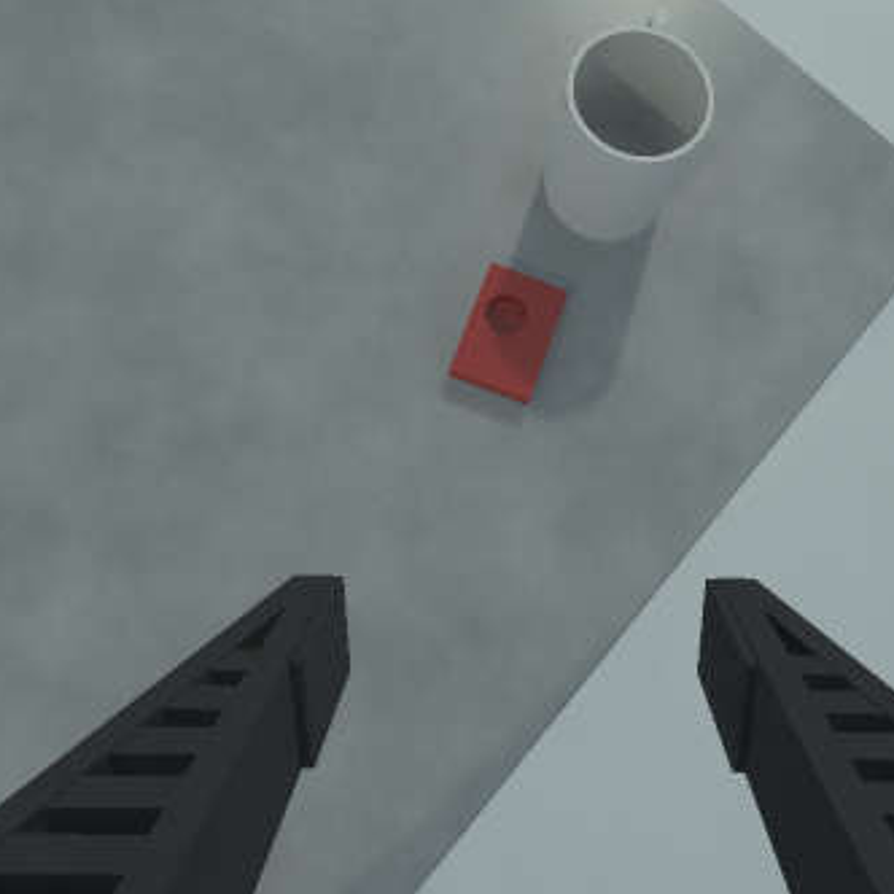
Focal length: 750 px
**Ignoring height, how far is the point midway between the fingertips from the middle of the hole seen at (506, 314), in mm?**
153 mm

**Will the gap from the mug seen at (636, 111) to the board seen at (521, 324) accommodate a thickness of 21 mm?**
yep

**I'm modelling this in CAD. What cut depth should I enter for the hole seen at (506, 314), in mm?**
8 mm

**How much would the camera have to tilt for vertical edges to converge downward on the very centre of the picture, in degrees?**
10°

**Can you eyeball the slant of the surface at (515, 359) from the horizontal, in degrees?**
0°

